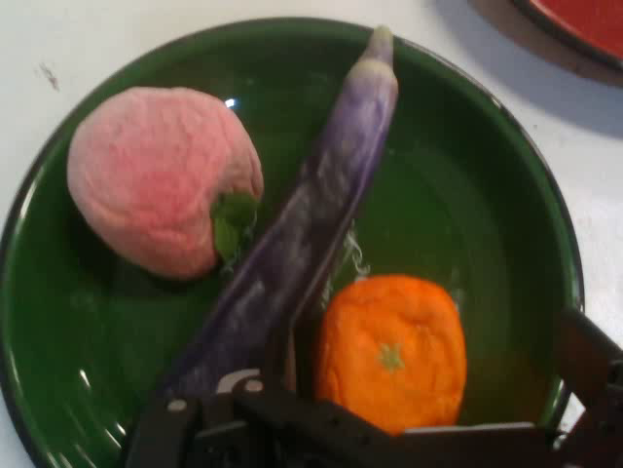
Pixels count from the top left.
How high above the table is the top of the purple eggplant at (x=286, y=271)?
0.045 m.
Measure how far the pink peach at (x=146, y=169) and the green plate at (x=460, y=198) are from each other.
0.132 m.
